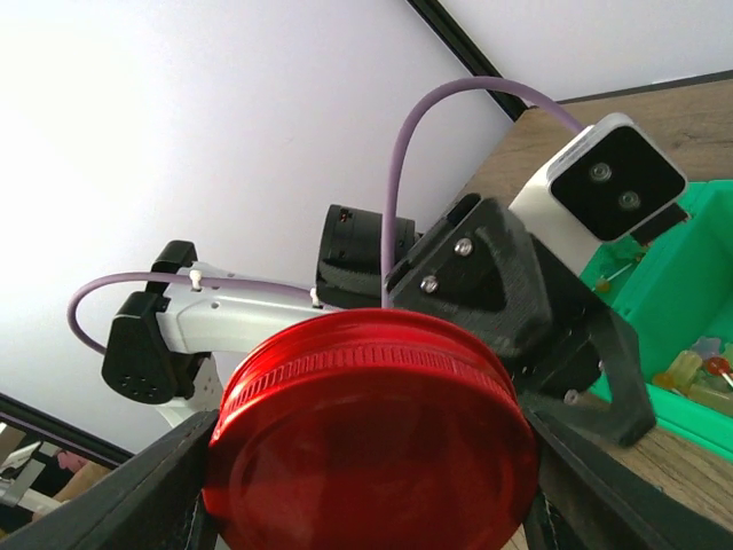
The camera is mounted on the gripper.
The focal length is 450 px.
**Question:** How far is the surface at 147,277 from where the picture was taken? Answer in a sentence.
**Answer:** I'd say 36.4 centimeters.

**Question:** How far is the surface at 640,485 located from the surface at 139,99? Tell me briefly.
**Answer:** About 82.8 centimeters, straight-line.

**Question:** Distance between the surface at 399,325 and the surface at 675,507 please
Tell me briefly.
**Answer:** Best guess: 4.7 centimeters.

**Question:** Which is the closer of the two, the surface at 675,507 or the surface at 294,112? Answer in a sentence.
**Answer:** The surface at 675,507 is the nearer one.

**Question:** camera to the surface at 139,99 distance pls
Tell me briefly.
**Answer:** Roughly 71.5 centimeters from the viewpoint.

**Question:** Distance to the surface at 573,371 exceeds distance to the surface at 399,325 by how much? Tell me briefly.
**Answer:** Looks like 11.1 centimeters.

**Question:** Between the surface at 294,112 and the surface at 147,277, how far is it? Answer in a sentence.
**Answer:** They're about 52.5 centimeters apart.

